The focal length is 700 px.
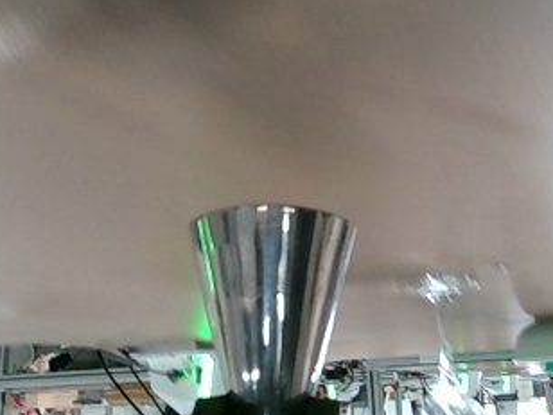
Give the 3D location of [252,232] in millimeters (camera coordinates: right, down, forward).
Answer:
(-5, 5, 151)

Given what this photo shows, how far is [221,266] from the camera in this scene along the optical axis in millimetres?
154

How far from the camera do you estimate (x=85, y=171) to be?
28.7 centimetres

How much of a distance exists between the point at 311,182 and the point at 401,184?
42 millimetres

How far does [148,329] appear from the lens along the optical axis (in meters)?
0.886

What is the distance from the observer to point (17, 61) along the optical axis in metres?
0.194

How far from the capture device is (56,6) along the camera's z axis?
0.549ft

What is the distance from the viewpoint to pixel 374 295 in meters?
0.665

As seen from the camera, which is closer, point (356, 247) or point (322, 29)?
point (322, 29)

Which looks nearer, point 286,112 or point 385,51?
point 385,51

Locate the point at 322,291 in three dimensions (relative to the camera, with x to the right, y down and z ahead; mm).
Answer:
(10, 19, 154)

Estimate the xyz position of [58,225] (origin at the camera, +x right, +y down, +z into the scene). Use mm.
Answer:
(-114, 9, 371)

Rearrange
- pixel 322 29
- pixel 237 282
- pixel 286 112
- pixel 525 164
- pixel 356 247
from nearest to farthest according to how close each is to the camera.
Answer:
pixel 237 282 → pixel 322 29 → pixel 286 112 → pixel 525 164 → pixel 356 247

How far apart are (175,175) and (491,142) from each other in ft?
0.426

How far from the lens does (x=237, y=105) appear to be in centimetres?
22.7

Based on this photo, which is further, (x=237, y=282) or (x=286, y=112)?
(x=286, y=112)

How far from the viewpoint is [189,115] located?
23.4 centimetres

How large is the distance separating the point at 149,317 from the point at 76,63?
0.594m

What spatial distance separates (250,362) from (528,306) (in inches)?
29.33

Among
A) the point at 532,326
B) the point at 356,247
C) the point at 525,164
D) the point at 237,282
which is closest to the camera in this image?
the point at 237,282

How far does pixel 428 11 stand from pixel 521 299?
62.8 centimetres

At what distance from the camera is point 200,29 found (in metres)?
0.180

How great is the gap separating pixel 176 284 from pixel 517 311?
1.615 ft
